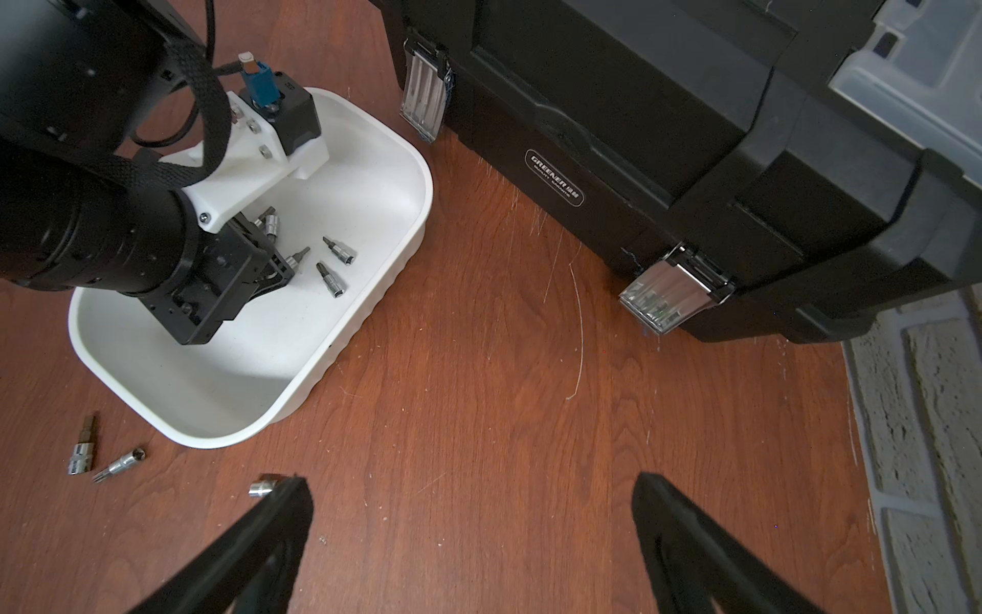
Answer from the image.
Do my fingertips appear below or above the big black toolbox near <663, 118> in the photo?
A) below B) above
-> A)
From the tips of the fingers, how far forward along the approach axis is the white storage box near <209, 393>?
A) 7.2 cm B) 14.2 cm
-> B)
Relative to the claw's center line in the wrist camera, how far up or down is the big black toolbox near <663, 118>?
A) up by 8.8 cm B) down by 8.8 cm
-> A)
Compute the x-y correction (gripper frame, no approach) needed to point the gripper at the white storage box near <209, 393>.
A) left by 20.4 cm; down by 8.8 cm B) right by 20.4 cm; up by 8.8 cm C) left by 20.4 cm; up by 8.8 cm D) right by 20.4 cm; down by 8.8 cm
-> A)
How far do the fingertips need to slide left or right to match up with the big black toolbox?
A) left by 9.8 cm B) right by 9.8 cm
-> B)
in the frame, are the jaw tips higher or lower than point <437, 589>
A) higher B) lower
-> A)
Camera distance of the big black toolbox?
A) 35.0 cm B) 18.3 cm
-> B)
